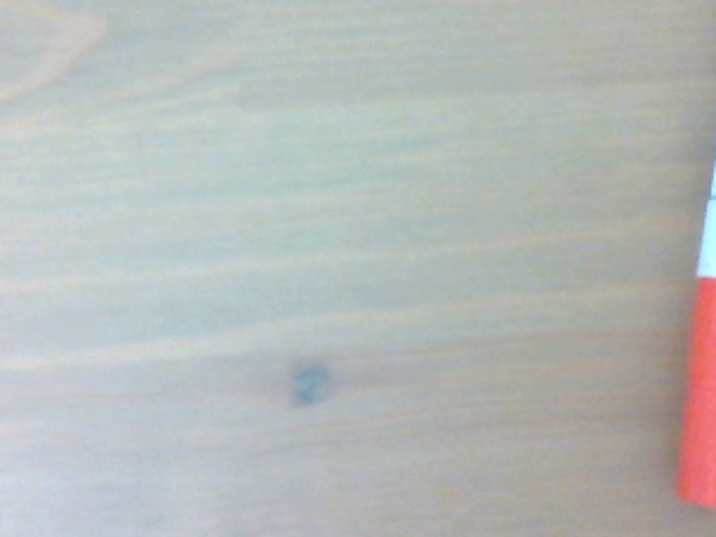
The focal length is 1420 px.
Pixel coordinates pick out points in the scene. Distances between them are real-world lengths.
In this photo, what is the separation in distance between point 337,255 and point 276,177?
0.74 inches

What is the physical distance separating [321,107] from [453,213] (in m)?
0.032

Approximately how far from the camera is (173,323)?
0.269m

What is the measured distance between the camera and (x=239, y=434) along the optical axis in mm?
267

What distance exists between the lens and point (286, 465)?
26.7 cm

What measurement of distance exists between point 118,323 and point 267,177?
0.128 ft

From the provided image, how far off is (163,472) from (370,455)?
3.8cm

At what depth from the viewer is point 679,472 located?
259 mm

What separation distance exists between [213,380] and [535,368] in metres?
0.060

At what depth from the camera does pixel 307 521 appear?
0.266 meters

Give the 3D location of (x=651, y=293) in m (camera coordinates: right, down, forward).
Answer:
(0.055, 0.005, 0.268)

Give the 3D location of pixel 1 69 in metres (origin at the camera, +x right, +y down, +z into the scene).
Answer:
(-0.068, -0.038, 0.271)

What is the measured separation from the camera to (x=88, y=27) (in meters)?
0.272

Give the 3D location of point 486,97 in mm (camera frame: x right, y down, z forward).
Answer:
(25, -33, 271)

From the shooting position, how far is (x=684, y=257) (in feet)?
0.882

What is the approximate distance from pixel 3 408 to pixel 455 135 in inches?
3.88

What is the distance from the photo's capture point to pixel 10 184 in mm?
270

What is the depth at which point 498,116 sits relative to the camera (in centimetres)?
27.0
